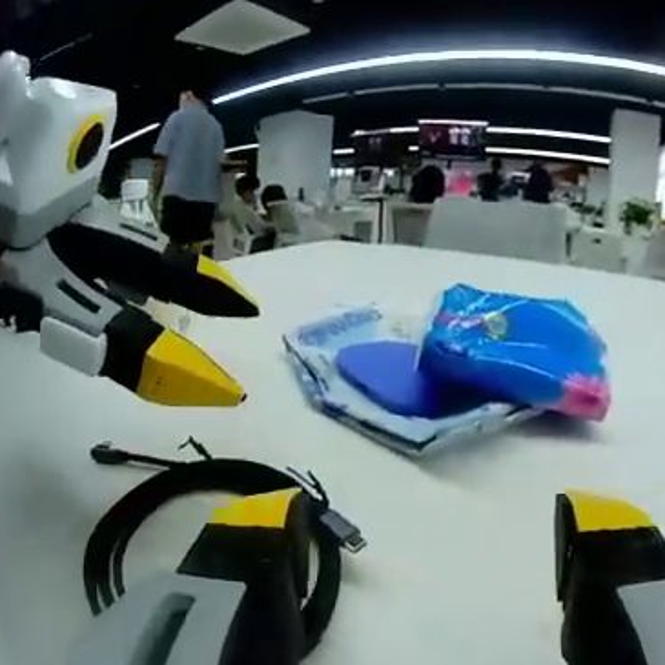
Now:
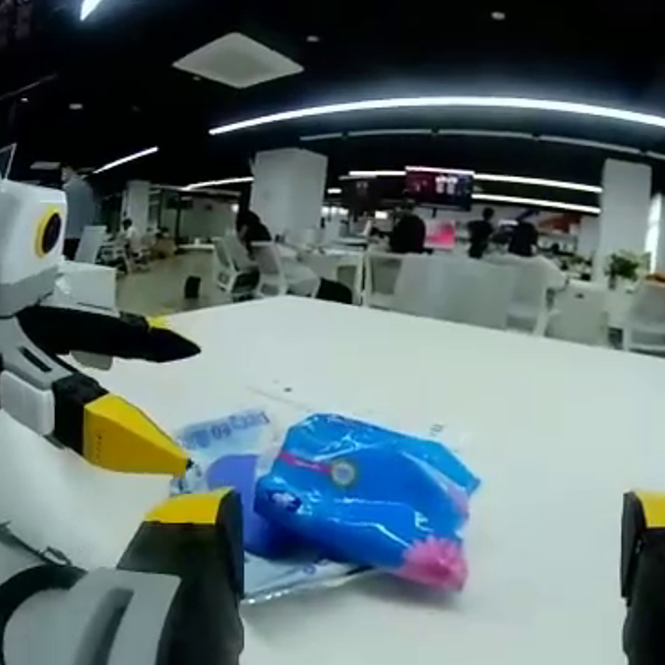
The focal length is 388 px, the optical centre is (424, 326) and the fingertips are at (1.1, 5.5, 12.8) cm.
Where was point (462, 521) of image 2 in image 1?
[603, 355]
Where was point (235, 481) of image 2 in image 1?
[367, 365]
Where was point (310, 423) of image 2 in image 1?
[456, 290]
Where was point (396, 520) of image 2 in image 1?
[548, 360]
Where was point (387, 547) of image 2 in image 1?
[546, 382]
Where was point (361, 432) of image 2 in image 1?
[500, 298]
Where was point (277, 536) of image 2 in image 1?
[439, 392]
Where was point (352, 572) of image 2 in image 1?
[511, 413]
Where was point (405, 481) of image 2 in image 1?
[551, 328]
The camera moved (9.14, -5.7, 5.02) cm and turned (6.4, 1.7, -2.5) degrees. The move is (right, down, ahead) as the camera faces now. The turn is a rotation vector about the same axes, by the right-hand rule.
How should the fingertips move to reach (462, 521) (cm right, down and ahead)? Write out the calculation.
In image 1: (603, 355)
Lens distortion: too large to triangulate
Estimated depth ≈ 19.6 cm
Right of the camera ≈ 2.1 cm
Down from the camera ≈ 10.9 cm
Offset = (right, down, depth) - fingertips = (2.1, 10.9, 19.6) - (1.1, 5.5, 12.8) = (1.0, 5.4, 6.8) cm
Between the fingers? no
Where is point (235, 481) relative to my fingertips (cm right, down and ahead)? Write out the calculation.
In image 1: (367, 365)
Lens distortion: too large to triangulate
Estimated depth ≈ 25.7 cm
Right of the camera ≈ -14.7 cm
Down from the camera ≈ 12.0 cm
Offset = (right, down, depth) - fingertips = (-14.7, 12.0, 25.7) - (1.1, 5.5, 12.8) = (-15.8, 6.5, 12.9) cm
Between the fingers? no
